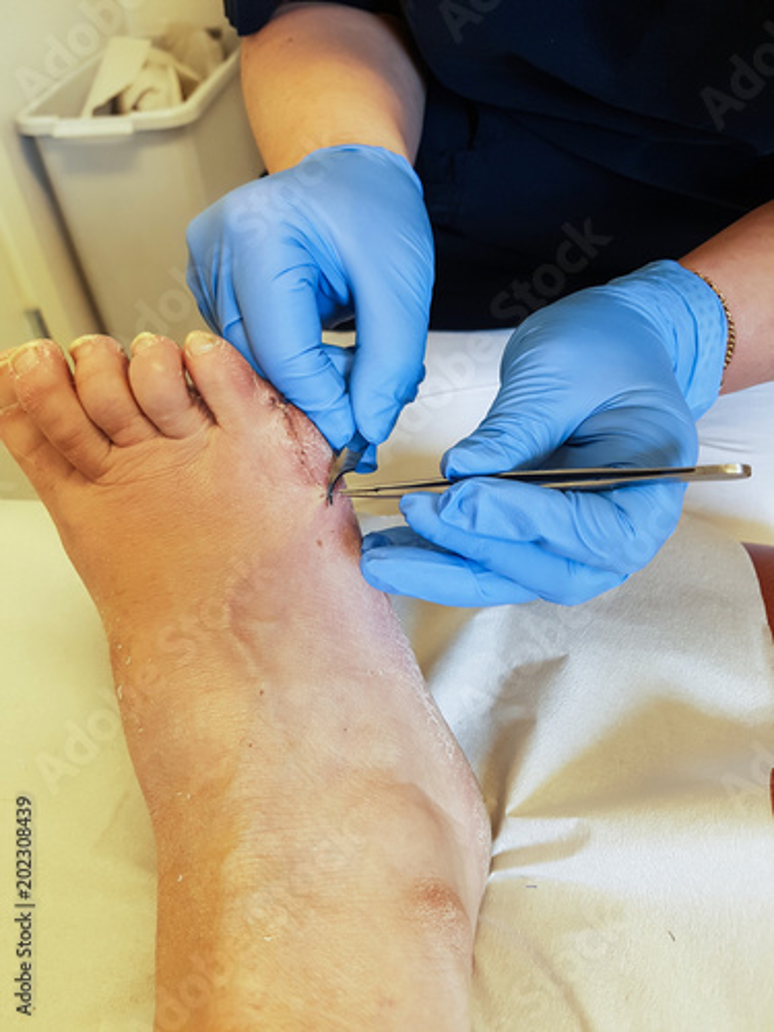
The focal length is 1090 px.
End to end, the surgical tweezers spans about 126 mm.
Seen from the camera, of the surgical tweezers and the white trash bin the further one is the white trash bin.
